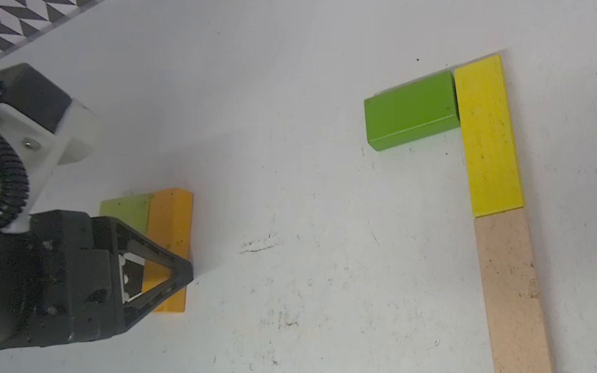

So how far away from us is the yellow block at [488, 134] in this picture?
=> 8.2 in.
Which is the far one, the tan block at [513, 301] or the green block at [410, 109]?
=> The green block.
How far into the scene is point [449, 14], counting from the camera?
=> 10.2 in.
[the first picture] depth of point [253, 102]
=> 13.4 in.
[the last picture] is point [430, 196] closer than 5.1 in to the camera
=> No.
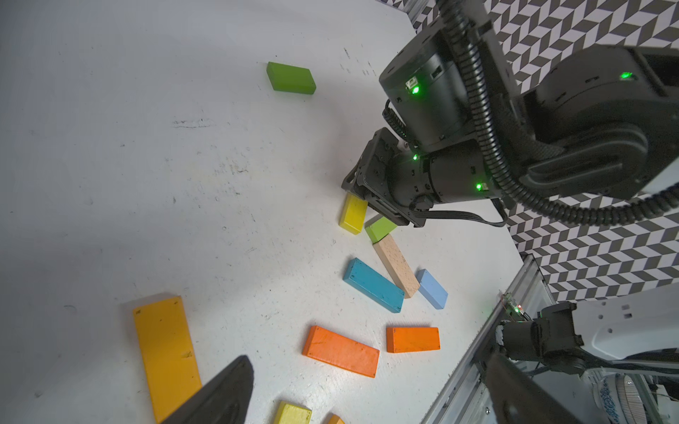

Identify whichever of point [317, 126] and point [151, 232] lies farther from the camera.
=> Point [317, 126].
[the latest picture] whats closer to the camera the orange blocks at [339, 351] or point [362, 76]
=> The orange blocks at [339, 351].
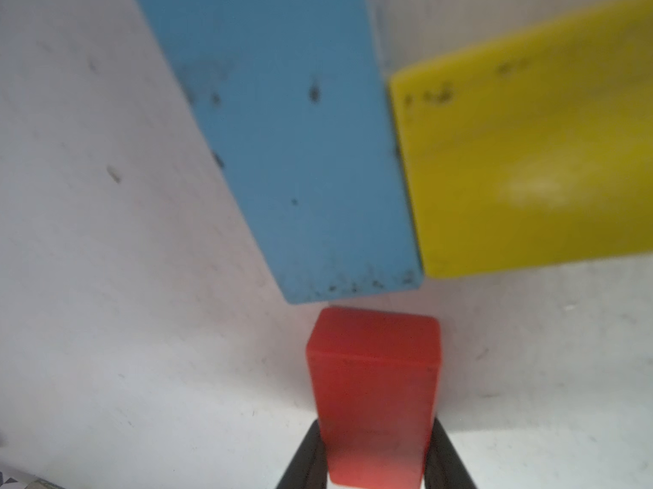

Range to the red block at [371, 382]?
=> 2.4 in.
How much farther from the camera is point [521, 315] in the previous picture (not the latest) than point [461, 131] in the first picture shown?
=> 10.8 in.
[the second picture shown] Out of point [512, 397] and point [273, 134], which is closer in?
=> Point [512, 397].
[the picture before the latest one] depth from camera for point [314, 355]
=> 9.5 in.
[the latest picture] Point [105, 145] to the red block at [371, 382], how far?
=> 2.9 in.
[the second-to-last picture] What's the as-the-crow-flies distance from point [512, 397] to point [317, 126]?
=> 13.9 in.
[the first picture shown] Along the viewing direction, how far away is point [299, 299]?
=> 10.4 in.
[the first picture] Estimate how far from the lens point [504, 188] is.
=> 7.6 in.
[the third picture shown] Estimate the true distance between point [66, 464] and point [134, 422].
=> 5.3 in.
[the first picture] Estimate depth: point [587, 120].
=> 7.4 in.
